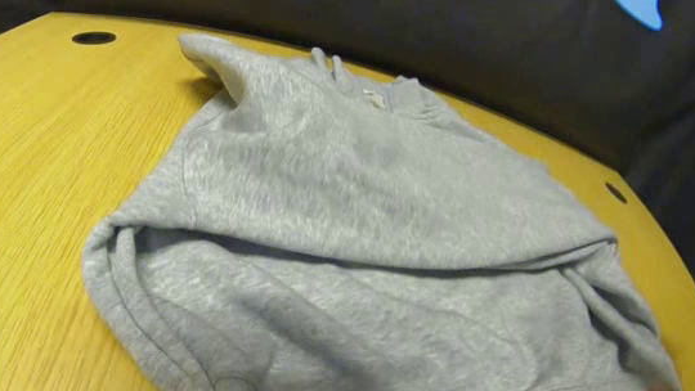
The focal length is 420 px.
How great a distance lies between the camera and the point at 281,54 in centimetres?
49.3

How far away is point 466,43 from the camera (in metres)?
0.543

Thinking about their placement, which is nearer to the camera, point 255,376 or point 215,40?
point 255,376

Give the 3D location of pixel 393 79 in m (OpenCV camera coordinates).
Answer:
(0.071, -0.184, 0.561)

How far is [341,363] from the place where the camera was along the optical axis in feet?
0.522

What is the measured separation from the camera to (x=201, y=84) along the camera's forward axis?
0.352 metres

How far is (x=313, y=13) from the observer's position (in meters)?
0.502

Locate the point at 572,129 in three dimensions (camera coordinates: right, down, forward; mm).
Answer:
(412, -143, 655)

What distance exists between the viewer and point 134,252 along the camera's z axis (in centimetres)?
16.0

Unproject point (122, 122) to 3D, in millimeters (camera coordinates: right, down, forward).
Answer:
(-157, -65, 262)

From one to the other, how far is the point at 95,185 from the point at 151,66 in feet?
0.714

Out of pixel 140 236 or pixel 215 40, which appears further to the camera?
pixel 215 40

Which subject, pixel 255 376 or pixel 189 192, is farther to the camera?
pixel 189 192

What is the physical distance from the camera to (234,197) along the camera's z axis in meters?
0.200

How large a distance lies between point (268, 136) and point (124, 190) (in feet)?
0.292

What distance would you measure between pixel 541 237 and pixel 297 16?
422mm

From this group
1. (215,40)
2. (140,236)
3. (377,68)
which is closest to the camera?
(140,236)

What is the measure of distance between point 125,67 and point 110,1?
0.741 feet

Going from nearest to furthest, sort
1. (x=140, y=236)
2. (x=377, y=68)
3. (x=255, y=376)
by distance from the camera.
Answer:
(x=255, y=376)
(x=140, y=236)
(x=377, y=68)

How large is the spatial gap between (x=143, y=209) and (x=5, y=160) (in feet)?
0.395

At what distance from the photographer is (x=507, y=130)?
1.878 feet

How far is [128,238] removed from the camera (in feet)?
0.532

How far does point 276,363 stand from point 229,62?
0.711 feet
